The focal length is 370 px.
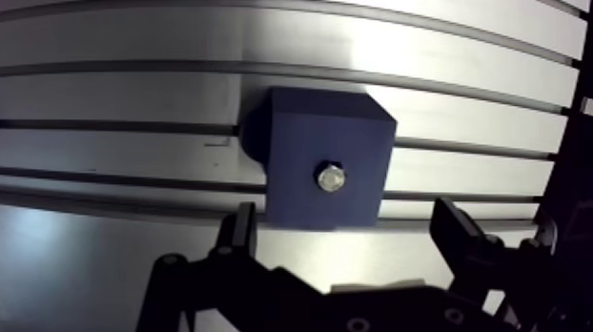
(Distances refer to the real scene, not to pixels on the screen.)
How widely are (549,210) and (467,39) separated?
0.230 meters

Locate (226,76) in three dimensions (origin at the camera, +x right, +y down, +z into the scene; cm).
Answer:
(-5.1, -6.6, 26.2)

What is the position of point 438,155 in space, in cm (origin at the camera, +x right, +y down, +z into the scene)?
(12.3, -1.0, 30.1)

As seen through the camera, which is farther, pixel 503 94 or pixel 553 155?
pixel 553 155

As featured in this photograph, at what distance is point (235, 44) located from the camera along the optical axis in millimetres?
252

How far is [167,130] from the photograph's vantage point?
280 mm

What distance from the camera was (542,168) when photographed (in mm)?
316

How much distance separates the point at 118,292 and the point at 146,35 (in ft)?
0.838

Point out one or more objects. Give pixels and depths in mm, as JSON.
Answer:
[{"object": "blue block", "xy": [303, 137], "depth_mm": 212}]

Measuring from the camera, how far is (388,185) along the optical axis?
1.015 ft

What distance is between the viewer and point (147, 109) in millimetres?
267

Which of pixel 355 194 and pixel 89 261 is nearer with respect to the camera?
pixel 355 194

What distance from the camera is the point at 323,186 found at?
22.1 centimetres

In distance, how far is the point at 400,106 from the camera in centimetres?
28.1

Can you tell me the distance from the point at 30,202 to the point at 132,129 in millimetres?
143

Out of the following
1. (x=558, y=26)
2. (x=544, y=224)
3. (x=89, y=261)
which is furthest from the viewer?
(x=544, y=224)

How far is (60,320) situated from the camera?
35.0 centimetres

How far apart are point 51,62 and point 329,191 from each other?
0.247m
